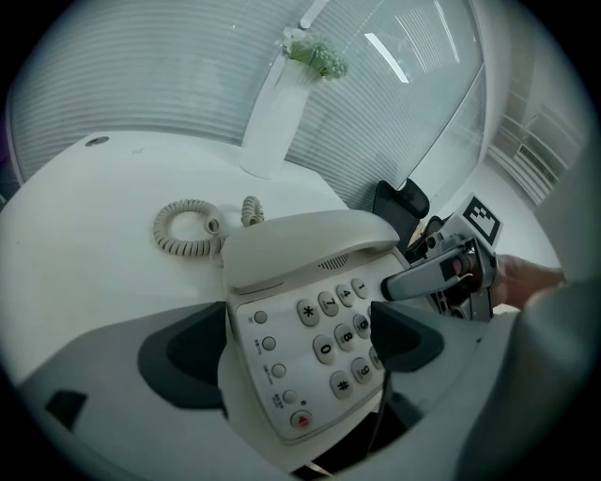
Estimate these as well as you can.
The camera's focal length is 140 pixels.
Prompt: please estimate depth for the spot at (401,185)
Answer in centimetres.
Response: 91.3

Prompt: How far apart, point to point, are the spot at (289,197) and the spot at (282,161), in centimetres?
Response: 9.0

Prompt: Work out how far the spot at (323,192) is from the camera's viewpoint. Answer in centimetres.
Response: 41.2

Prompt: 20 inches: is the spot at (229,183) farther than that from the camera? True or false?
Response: False

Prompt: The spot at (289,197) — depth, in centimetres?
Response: 29.5

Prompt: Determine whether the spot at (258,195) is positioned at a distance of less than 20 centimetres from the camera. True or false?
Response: False

